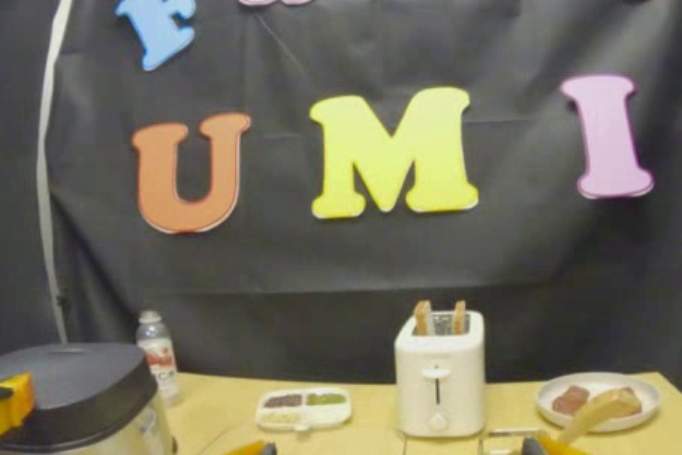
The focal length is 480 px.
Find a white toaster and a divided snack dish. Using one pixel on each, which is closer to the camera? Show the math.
White toaster: pixel (437, 394), depth: about 65.1 cm
Divided snack dish: pixel (301, 407), depth: about 77.4 cm
Comparison: 65.1 < 77.4
Answer: white toaster
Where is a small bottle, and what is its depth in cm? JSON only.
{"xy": [159, 355], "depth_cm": 78.0}
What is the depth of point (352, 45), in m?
1.025
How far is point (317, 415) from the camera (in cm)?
73.7
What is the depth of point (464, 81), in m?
0.999
